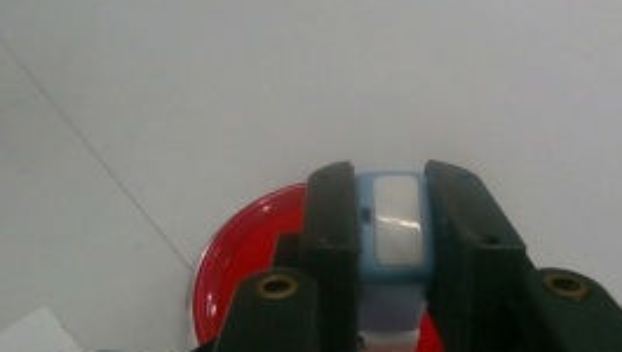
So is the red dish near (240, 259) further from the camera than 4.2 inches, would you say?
Yes.
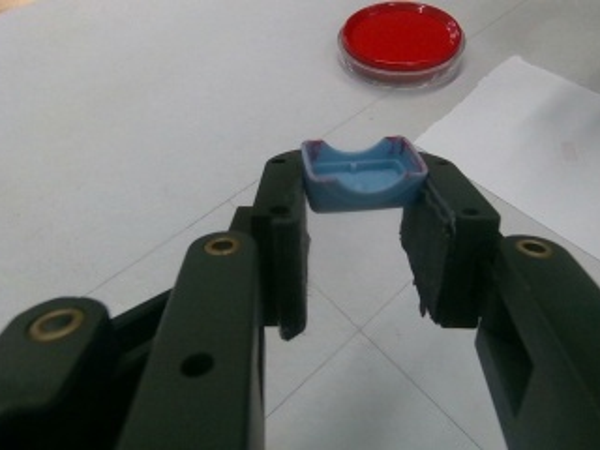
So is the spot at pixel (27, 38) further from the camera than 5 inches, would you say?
Yes.
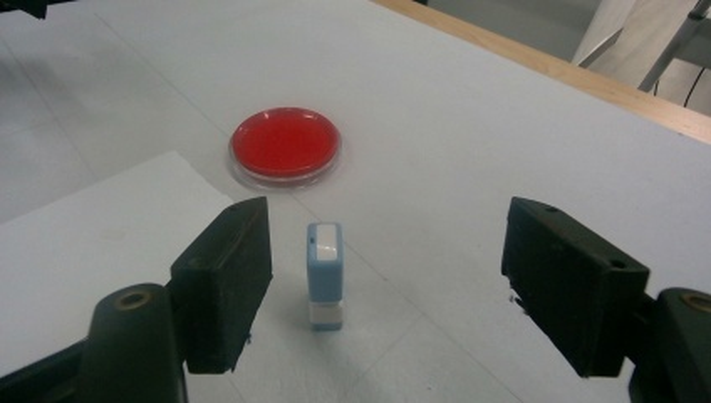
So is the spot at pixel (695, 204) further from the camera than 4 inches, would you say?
Yes.
